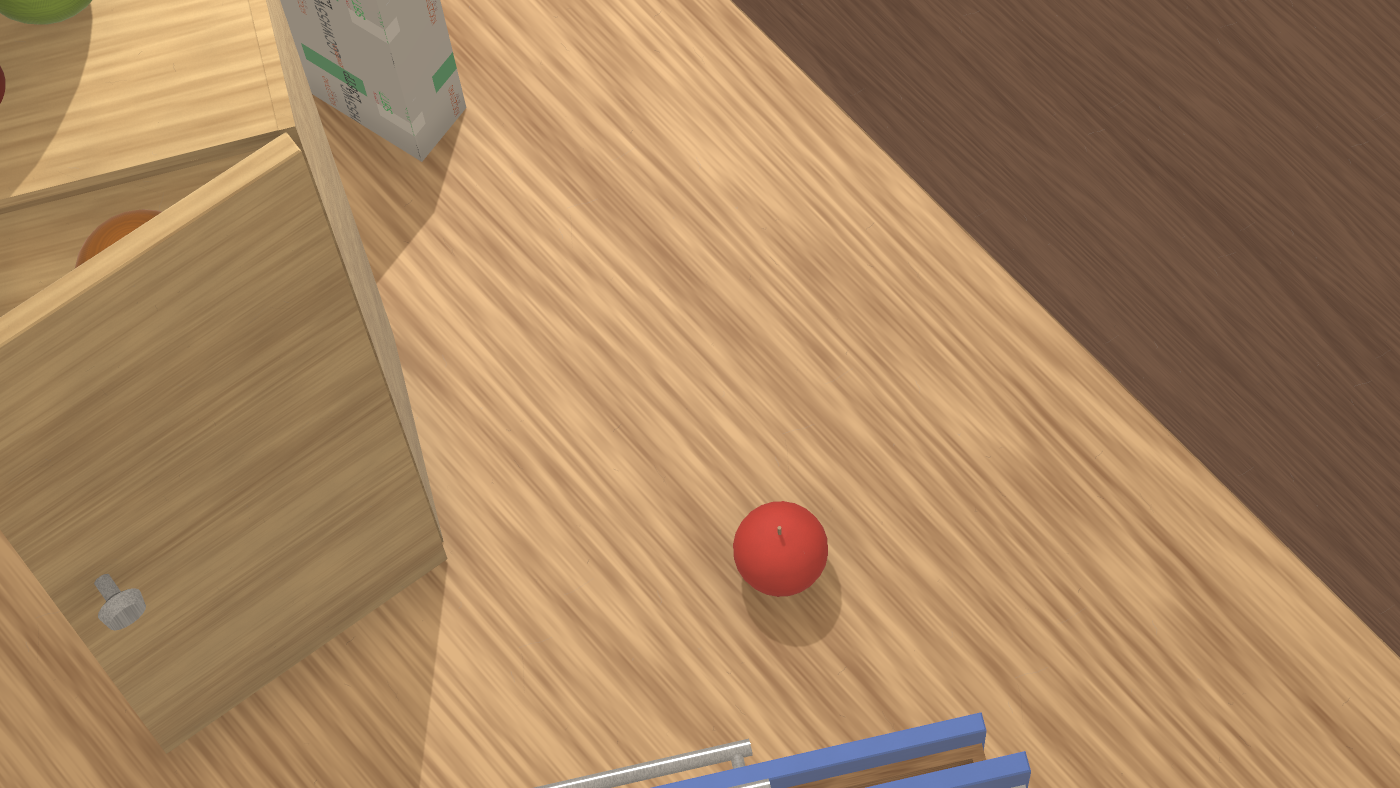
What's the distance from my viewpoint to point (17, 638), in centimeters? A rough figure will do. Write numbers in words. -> one hundred ninety-seven centimetres
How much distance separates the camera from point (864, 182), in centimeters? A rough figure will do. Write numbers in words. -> two hundred eight centimetres
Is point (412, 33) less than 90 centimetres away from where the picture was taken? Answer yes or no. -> no
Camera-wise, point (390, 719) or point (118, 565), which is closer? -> point (118, 565)
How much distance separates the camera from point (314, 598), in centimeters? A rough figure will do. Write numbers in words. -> one hundred eighty-eight centimetres
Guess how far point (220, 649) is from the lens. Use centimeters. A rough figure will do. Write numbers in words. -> one hundred eighty-five centimetres
